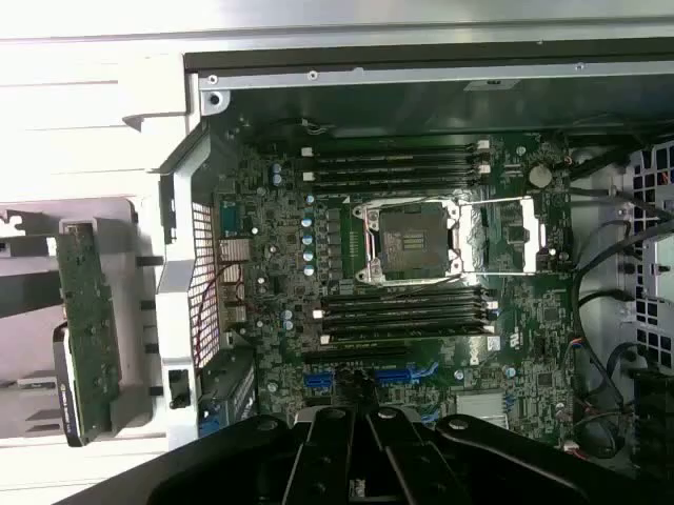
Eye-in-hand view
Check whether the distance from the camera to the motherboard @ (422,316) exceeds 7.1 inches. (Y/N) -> Y.
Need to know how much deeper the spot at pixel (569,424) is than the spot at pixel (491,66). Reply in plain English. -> By about 6.4 inches.
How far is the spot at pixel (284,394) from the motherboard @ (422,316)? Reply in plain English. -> About 5.5 inches, straight-line.
